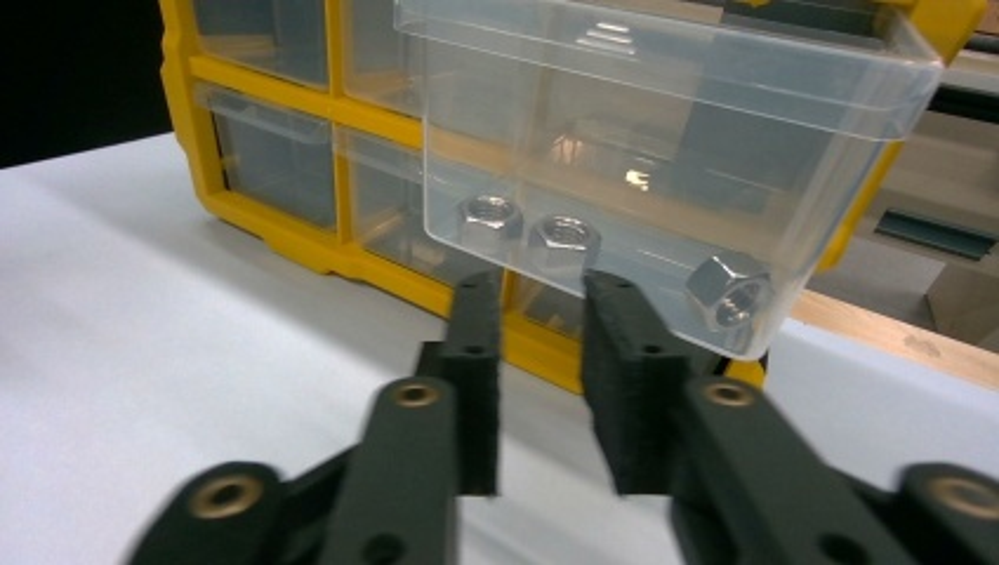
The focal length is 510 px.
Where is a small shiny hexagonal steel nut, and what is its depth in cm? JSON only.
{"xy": [729, 290], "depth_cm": 14.1}
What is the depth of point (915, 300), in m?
1.728
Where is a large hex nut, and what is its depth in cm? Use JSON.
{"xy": [491, 220], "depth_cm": 16.4}
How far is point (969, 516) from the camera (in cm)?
5.2
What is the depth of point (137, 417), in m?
0.238
